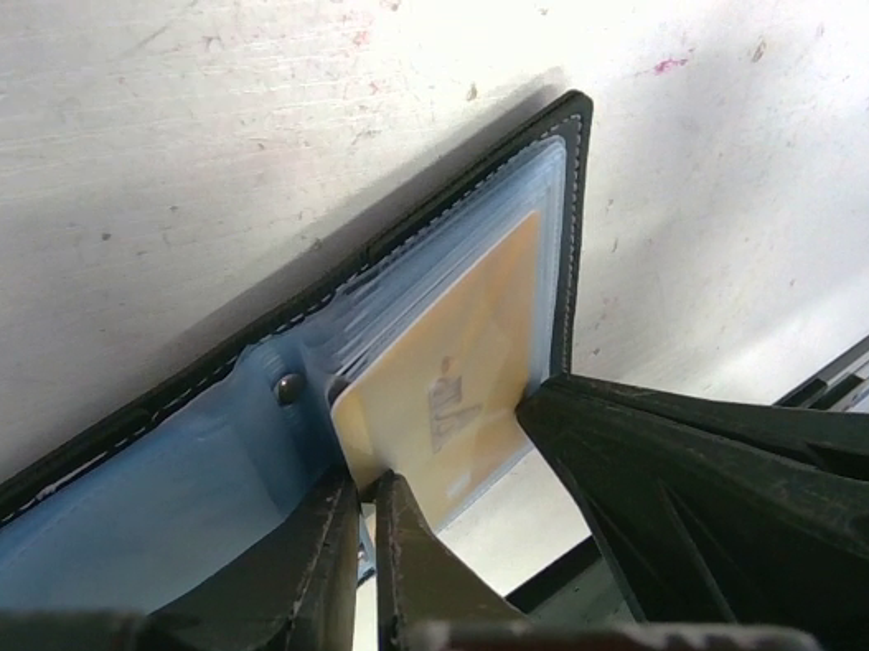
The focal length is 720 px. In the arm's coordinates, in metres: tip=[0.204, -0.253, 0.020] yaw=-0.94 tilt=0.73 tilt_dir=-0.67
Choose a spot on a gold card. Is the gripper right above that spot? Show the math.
Gold card: at (427, 427)
Spot straight below the gripper: (328, 450)
Offset right in the image ≈ 0.021 m
Offset up in the image ≈ 0.001 m
Image right, in the arm's axes = (cos(yaw), sin(yaw)) = (cos(-0.94), sin(-0.94)) = (0.590, -0.808)
Image up, in the arm's axes = (-sin(yaw), cos(yaw)) = (0.808, 0.590)
Move = offset right × image right + offset up × image up = 0.021 × (0.590, -0.808) + 0.001 × (0.808, 0.590) = (0.013, -0.016) m
New position = tip + move = (0.204, -0.253) + (0.013, -0.016) = (0.217, -0.269) m
Length of the move = √(0.013² + (-0.016)²) = 0.021 m
Lined up (within 0.02 m)? 0.021 ≥ 0.02, so no
